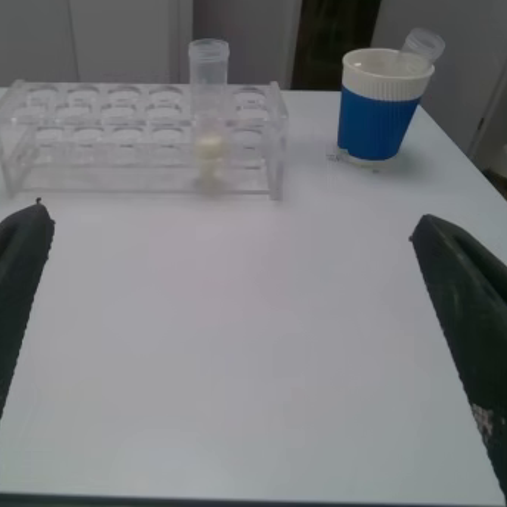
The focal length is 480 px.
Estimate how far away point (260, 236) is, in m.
0.37
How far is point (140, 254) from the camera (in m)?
0.36
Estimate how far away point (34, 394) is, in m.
0.27
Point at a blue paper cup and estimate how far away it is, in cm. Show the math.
Position in the image: (380, 123)
Opposite edges: (381, 162), (390, 49)
Size in pixels = sqrt((390 - 381)^2 + (162 - 49)^2) = 113 px
Actual size ≈ 10.5 cm
Distance = focal length * actual size / size in pixels = 480 * 10.5 / 113 = 44.6 cm
